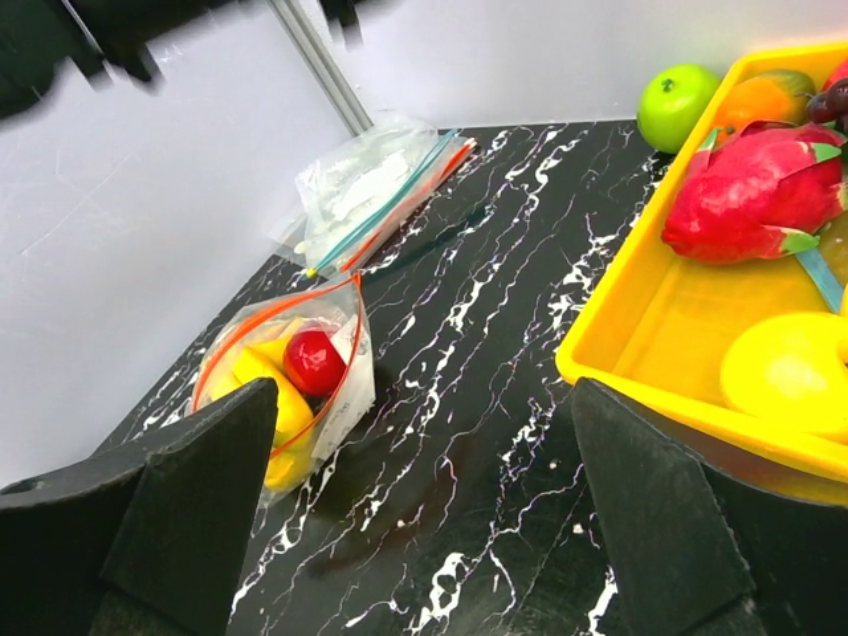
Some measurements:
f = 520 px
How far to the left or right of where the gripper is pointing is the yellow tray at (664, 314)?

right by 18.8 centimetres

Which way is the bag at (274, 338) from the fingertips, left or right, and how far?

left by 15.3 centimetres

